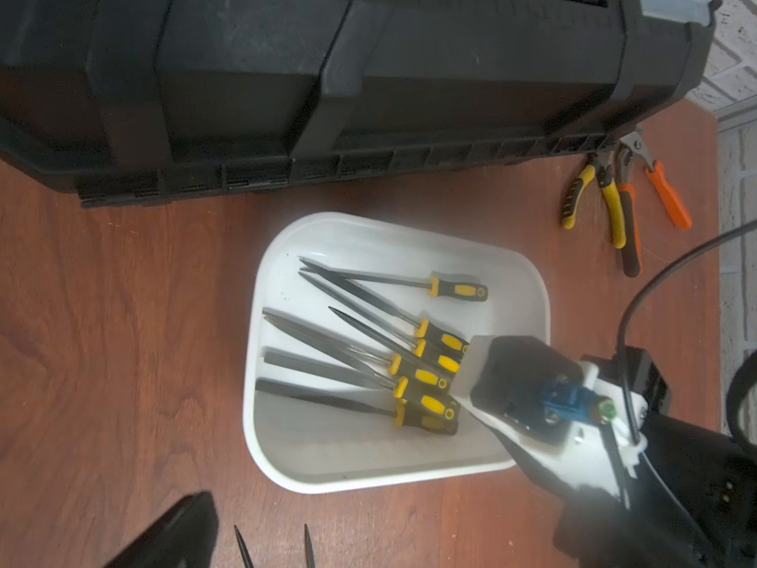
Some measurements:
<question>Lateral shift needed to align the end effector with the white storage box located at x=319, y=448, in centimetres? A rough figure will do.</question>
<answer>Left by 5 centimetres</answer>
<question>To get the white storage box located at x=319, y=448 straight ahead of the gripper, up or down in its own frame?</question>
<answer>Down</answer>
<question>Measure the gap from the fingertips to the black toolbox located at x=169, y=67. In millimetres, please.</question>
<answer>135 millimetres</answer>
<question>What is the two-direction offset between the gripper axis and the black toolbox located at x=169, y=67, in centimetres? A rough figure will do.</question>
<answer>Left by 7 centimetres / up by 9 centimetres</answer>
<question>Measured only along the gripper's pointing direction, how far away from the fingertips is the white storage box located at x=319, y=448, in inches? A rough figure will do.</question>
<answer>5 inches</answer>
